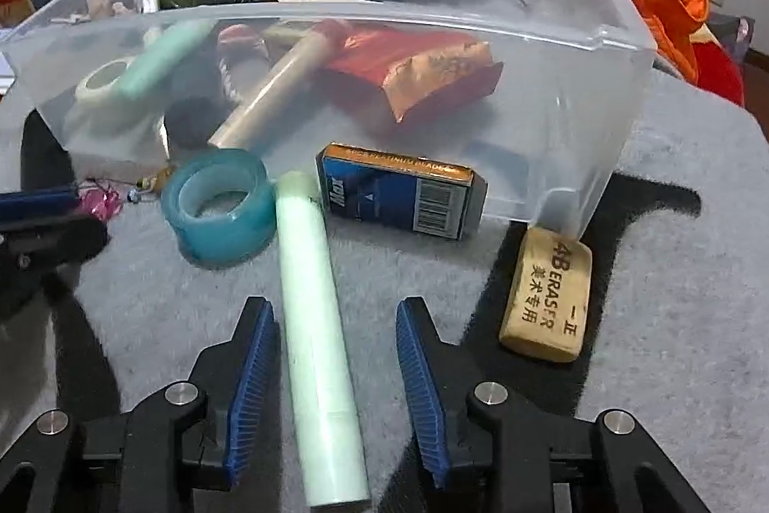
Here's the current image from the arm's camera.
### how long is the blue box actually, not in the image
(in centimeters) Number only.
5.3

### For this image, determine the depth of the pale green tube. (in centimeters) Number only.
11.1

